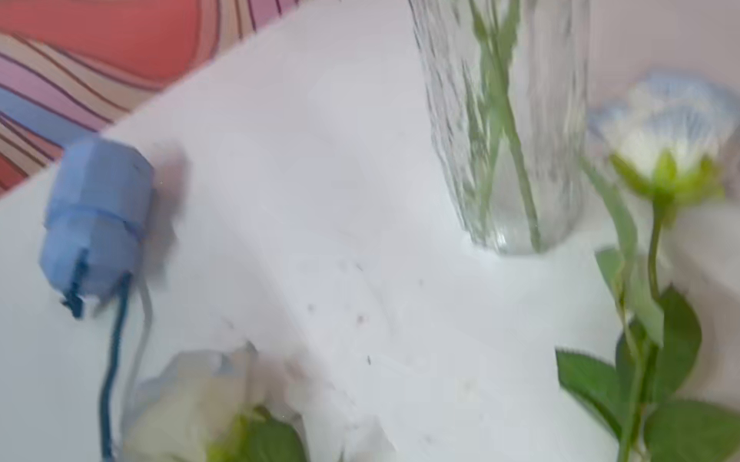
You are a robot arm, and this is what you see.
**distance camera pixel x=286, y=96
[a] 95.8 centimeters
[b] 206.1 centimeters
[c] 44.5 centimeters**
c

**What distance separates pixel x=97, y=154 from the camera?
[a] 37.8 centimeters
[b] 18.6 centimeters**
a

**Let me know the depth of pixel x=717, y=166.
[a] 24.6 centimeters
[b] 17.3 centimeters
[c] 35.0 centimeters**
a

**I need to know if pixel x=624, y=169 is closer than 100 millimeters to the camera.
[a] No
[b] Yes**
a

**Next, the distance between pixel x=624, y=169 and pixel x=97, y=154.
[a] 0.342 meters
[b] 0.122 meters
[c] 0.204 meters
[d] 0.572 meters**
a

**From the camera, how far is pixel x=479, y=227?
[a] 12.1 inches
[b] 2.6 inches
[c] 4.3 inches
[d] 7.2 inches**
a

